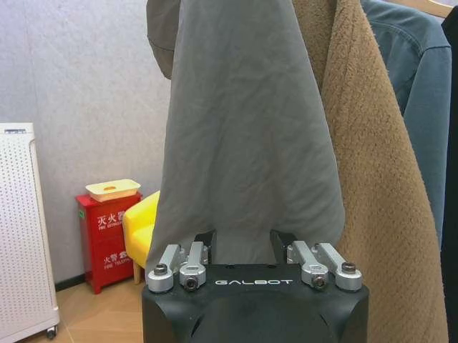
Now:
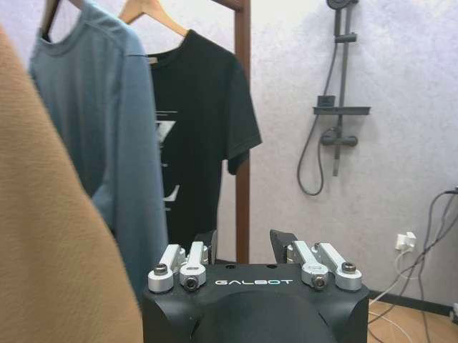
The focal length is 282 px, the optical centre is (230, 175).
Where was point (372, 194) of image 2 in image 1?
out of view
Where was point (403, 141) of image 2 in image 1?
out of view
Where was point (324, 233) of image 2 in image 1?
out of view
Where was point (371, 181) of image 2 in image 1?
out of view
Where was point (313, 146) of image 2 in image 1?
out of view
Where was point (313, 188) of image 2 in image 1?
out of view
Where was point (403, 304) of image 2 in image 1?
out of view
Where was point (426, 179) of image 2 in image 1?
out of view
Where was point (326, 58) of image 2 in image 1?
out of view
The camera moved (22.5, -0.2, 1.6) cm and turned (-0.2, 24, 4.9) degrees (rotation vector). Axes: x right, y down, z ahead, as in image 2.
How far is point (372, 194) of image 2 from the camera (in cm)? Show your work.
Same point in image 1: out of view, so can't triangulate
Estimated depth ≈ 156.3 cm
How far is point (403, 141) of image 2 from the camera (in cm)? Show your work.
Same point in image 1: out of view, so can't triangulate
Estimated depth ≈ 145.9 cm
